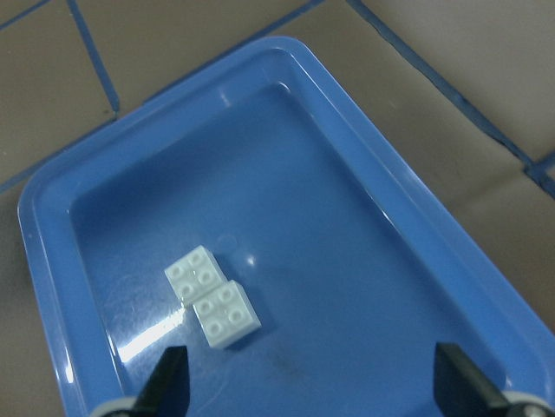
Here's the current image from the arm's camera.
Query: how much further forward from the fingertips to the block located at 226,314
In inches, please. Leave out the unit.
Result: 3.7
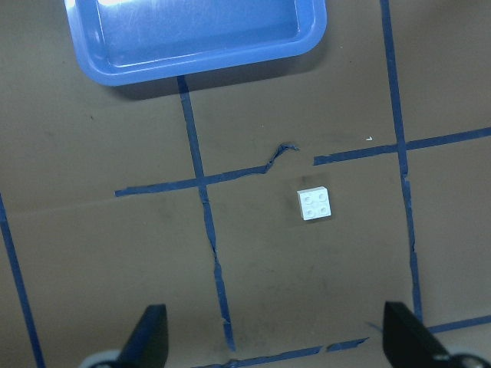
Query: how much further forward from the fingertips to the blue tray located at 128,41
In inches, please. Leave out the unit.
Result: 10.2
